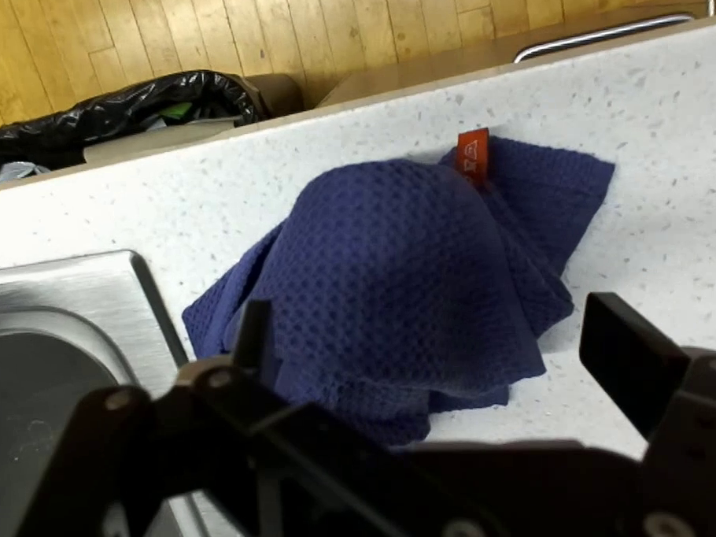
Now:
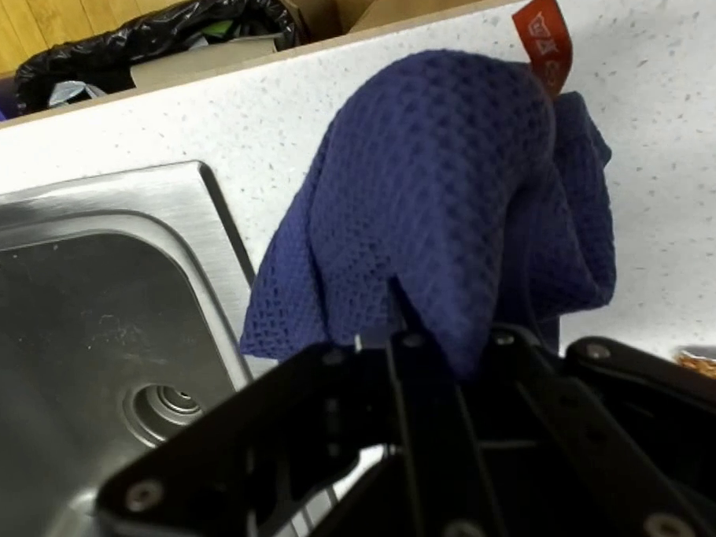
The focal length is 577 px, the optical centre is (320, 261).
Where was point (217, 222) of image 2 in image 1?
[151, 320]
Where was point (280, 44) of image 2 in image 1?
[239, 126]
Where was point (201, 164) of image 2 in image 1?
[132, 254]
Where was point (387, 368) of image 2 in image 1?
on the gripper
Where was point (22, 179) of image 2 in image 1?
out of view
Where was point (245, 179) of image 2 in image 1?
[184, 270]
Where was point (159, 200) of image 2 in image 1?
[84, 295]
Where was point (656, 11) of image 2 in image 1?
[634, 90]
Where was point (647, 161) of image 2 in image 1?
[635, 252]
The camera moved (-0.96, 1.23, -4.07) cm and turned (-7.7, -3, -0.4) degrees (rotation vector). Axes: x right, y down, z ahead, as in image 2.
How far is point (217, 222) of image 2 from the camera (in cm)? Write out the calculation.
Same point in image 1: (151, 320)
Lens distortion: small
Without the rotation = (151, 320) rotated by (7.7, 3, 0.4) degrees = (184, 241)
Parallax in x = 184 − 217 = -33 px
Pixels from centre = 184 − 320 = -136 px
Depth = (focal length × move right − pixels from centre × move ahead) ÷ parallax = (577 × (-0.96) − (-136) × (-4.07)) ÷ (-33) = (-553.92 − 553.52) ÷ (-33) = -1107.44 ÷ (-33) = 33.6 cm
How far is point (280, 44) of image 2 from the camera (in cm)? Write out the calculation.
Same point in image 1: (239, 126)
Lens distortion: small
Without the rotation = (239, 126) rotated by (7.7, 3, 0.4) degrees = (268, 42)
Parallax in x = 268 − 280 = -12 px
Pixels from centre = 268 − 320 = -52 px
Depth = (focal length × move right − pixels from centre × move ahead) ÷ parallax = (577 × (-0.96) − (-52) × (-4.07)) ÷ (-12) = (-553.92 − 211.64) ÷ (-12) = -765.56 ÷ (-12) = 63.8 cm
